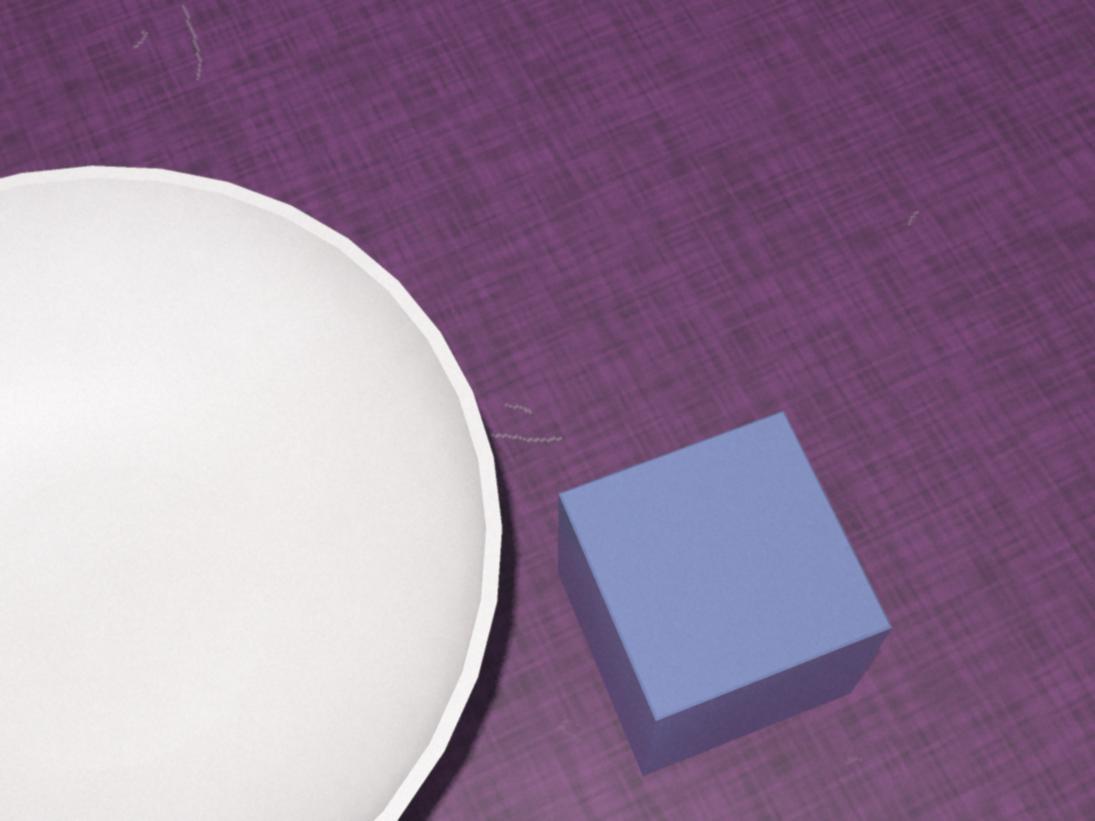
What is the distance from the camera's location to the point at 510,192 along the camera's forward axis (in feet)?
1.345

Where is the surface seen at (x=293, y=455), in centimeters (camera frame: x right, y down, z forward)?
(-5.8, 1.0, 37.2)

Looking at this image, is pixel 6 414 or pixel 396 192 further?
pixel 396 192

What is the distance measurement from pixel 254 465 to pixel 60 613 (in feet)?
0.174

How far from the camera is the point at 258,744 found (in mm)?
347

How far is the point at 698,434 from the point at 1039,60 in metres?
0.141

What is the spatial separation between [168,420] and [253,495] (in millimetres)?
28

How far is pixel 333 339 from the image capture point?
365 millimetres

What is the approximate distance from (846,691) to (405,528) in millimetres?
101

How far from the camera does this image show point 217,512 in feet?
1.214

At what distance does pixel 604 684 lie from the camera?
0.357m

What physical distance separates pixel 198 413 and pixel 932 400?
17.2cm

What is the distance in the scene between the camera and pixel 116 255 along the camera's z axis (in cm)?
37.1

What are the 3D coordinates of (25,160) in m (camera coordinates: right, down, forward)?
(-0.132, -0.063, 0.414)

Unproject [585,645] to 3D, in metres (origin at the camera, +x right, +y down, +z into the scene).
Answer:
(0.008, 0.052, 0.361)

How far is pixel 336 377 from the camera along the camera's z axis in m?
0.367

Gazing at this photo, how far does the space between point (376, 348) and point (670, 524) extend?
8.1 cm

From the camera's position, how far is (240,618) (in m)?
0.360

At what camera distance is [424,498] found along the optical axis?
35.2 centimetres

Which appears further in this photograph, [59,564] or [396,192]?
[396,192]
